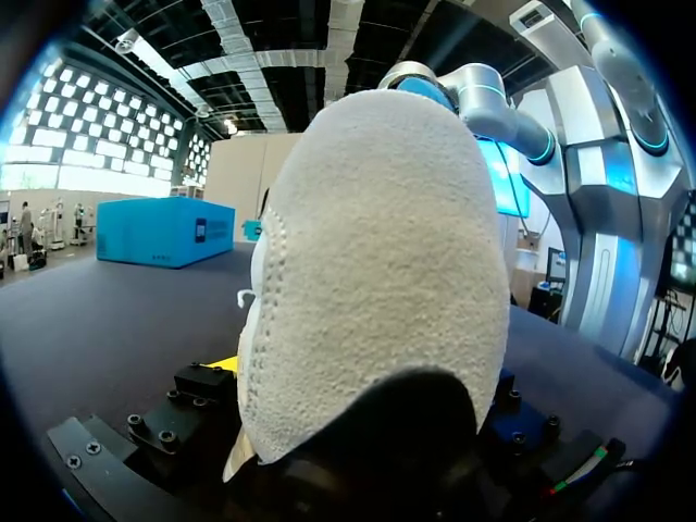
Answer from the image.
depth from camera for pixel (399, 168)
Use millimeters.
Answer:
52 millimeters
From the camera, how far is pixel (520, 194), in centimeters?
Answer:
145.9 centimeters
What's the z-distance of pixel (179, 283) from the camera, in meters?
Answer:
0.285 meters
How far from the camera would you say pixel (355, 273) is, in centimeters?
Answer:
4.8 centimeters
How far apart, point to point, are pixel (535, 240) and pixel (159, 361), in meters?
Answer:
3.539 meters
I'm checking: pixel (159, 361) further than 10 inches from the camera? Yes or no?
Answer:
no
